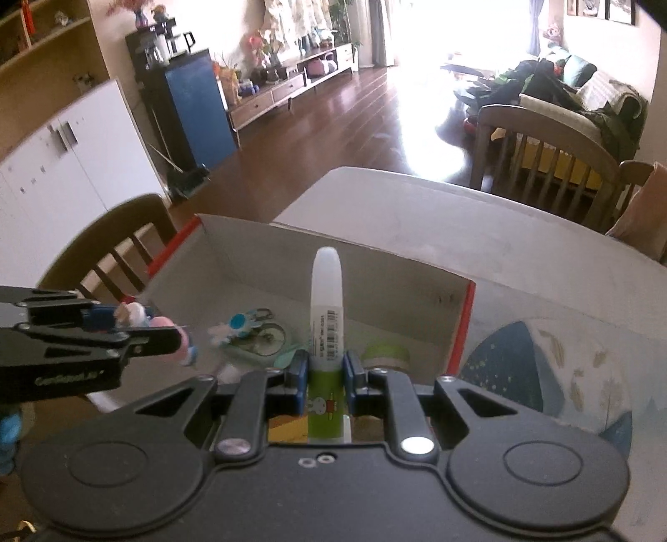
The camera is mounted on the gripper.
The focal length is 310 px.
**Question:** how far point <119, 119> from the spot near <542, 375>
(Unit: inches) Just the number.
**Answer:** 78.2

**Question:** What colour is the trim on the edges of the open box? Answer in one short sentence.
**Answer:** The trim on the box edges is red.

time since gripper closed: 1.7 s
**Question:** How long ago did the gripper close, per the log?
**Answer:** 1.7 s ago

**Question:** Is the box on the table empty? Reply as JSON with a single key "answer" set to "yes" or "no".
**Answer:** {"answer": "no"}

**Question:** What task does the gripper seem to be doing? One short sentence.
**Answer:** It seems to be putting a glue stick into a box or taking it out.

